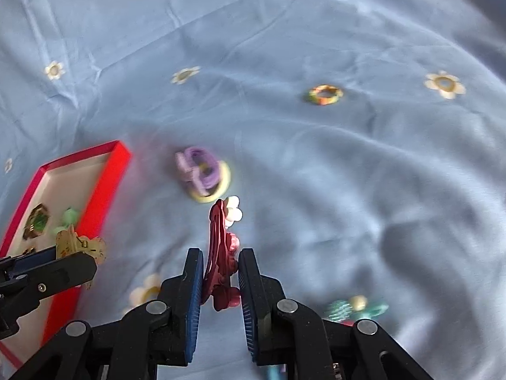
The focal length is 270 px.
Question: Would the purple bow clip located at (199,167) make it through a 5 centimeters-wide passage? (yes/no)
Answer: yes

